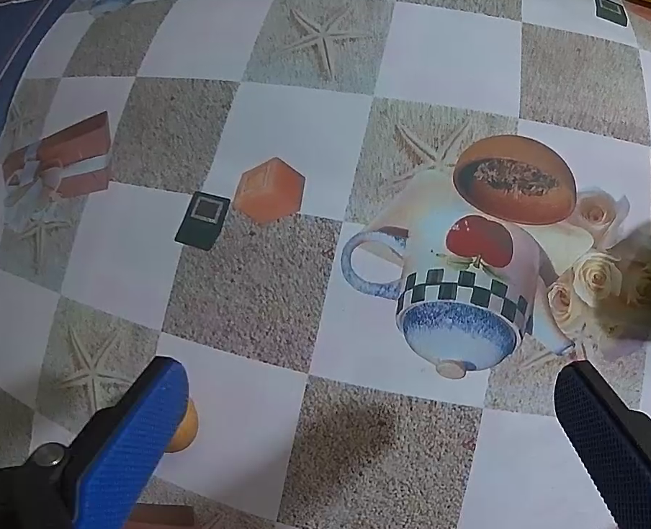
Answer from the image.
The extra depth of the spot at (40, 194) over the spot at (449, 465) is 6.7 centimetres.
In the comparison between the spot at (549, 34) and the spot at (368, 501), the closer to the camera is the spot at (368, 501).
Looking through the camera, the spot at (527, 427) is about 14.6 centimetres away.
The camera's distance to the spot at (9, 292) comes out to 20.3 centimetres.
